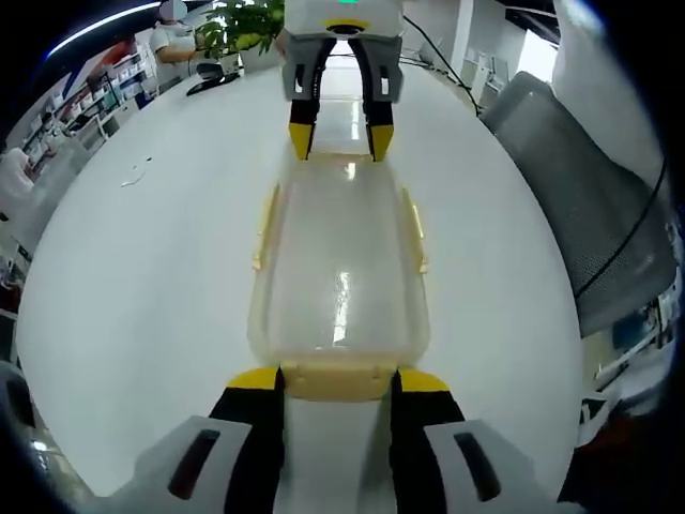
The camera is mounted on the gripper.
Please tell me the depth of point (381, 348) as seen from the camera.
(a) 187 mm
(b) 129 mm
b
Estimate how far point (442, 274) lies from point (204, 240) in the physical scene.
(a) 190 mm
(b) 857 mm
(c) 90 mm
(d) 404 mm
a
Does point (337, 420) fall at a range of less than 300 mm from the camera?
(a) No
(b) Yes
b
Say the depth of point (325, 238).
(a) 75 mm
(b) 165 mm
b
